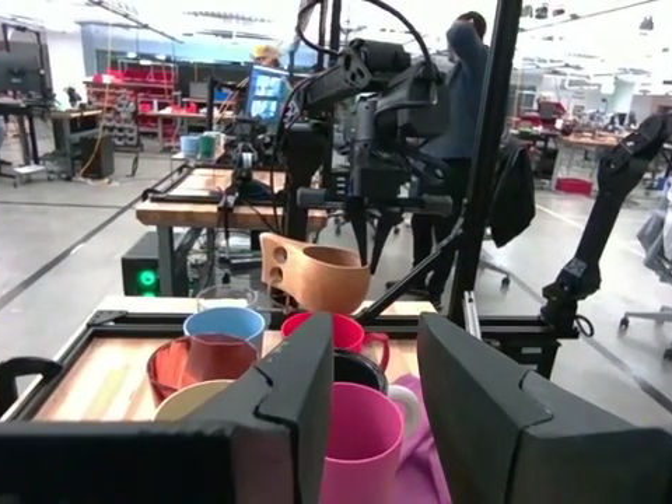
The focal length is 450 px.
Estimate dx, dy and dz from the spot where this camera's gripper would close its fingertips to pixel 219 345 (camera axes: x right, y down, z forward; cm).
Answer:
(-11.6, 6.3, 29.7)

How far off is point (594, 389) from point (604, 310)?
1143mm

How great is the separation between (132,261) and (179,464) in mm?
2436

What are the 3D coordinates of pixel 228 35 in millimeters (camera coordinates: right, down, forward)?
(-1237, -2502, 5257)

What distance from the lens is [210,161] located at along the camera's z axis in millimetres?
2270

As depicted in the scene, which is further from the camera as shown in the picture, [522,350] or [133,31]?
[133,31]

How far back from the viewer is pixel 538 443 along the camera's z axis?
5.4 cm

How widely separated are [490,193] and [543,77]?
18.162ft

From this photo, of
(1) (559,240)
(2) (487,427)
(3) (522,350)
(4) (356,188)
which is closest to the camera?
(2) (487,427)

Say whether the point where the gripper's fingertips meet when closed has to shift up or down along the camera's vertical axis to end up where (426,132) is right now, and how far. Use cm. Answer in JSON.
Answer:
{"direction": "up", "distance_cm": 16.0}

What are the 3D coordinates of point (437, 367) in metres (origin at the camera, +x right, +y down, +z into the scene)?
(0.020, 0.022, 0.088)

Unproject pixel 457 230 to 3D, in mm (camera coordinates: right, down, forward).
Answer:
(240, -43, 896)

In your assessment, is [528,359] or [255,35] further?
[255,35]

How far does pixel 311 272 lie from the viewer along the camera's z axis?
21.85 inches

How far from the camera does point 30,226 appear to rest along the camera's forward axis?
4.037m

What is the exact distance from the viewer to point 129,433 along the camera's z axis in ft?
0.115

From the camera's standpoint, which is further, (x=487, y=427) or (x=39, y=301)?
(x=39, y=301)

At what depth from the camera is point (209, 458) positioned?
0.035 meters

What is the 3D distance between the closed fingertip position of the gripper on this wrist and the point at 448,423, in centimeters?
3.0

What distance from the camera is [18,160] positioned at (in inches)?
221.22

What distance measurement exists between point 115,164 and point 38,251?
2.824 m

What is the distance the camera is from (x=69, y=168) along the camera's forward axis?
564.4cm

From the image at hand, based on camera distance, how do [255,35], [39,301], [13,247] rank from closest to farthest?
[39,301] < [13,247] < [255,35]

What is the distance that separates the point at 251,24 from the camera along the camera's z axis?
522.2cm

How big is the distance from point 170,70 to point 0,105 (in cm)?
184.9

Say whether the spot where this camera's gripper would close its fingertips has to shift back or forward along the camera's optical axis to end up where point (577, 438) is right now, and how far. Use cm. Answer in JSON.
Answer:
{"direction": "back", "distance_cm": 6.2}

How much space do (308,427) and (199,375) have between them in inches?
14.12
